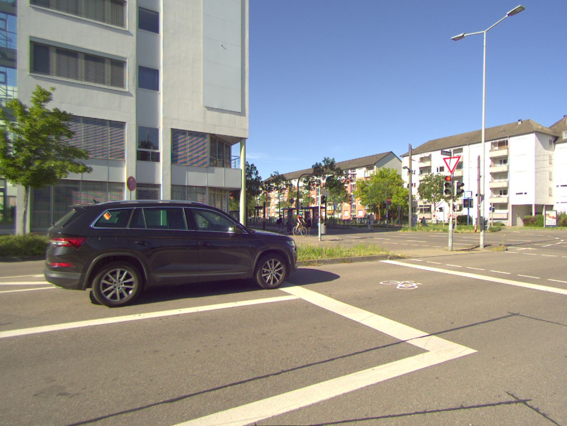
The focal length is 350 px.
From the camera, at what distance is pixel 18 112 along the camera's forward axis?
15.4 metres

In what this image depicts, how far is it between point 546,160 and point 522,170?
18.1 feet

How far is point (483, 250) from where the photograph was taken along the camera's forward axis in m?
14.4

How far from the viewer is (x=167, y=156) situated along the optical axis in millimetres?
22506

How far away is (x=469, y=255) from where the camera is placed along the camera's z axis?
12346 mm

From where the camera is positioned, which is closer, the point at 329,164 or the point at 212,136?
the point at 212,136

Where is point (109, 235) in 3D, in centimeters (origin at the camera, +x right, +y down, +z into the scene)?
(-274, 34, 557)

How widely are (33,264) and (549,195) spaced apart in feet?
238

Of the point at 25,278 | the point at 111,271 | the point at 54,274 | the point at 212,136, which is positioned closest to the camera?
the point at 54,274

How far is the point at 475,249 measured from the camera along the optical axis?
47.2ft

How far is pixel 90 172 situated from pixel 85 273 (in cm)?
1725

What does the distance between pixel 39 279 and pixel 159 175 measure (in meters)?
15.6

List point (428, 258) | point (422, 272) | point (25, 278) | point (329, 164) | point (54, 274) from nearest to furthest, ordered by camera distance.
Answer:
point (54, 274)
point (25, 278)
point (422, 272)
point (428, 258)
point (329, 164)

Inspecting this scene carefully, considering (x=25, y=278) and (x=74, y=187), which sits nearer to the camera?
(x=25, y=278)

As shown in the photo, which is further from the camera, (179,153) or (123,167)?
(179,153)

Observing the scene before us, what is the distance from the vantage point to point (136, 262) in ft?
19.5

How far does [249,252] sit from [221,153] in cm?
2064

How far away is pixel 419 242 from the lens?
18673mm

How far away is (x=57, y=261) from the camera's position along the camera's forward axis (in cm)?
522

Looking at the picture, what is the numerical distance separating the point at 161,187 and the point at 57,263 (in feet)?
58.3

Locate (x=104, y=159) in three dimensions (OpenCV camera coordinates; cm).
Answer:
(-1054, -303, 2081)

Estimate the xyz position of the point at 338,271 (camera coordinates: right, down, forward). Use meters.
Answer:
(1.39, 1.41, 8.77)

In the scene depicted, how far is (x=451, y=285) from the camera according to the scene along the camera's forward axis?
7391mm
